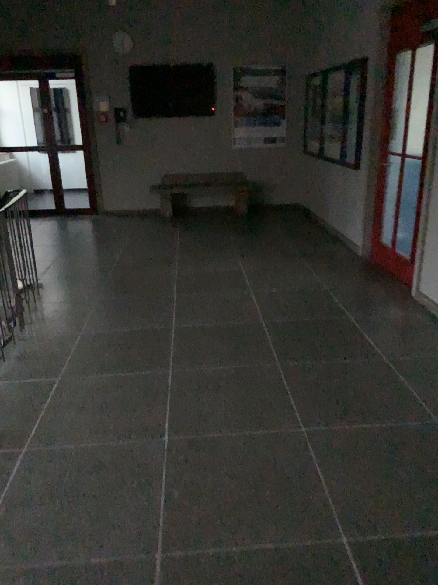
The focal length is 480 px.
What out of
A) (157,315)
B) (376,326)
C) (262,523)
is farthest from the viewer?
(157,315)

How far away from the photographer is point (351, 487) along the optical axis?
2043 millimetres

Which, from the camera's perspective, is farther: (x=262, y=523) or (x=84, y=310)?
(x=84, y=310)

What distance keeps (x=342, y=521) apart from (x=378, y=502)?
7.5 inches

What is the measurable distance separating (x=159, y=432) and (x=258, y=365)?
848 millimetres

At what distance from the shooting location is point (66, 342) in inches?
136

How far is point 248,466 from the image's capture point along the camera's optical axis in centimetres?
219

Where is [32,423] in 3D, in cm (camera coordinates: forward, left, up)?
(257, 99, -72)

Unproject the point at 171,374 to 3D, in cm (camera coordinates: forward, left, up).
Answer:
(299, 29, -55)

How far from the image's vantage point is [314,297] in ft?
13.4

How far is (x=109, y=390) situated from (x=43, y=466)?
658mm

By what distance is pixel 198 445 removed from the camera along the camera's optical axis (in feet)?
7.66

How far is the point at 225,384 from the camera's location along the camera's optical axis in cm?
286

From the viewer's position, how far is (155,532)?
6.09 ft

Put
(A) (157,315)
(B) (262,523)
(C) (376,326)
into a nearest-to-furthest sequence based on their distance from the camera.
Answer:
1. (B) (262,523)
2. (C) (376,326)
3. (A) (157,315)

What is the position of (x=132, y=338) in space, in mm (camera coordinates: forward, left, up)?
(3492, 618, -375)

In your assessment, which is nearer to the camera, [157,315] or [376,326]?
[376,326]

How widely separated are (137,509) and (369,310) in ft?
8.18

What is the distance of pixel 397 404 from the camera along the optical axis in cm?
261

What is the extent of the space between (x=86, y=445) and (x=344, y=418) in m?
1.31

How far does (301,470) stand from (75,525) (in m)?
0.97

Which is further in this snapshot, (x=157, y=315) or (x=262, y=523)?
(x=157, y=315)

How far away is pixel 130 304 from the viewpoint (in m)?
4.11
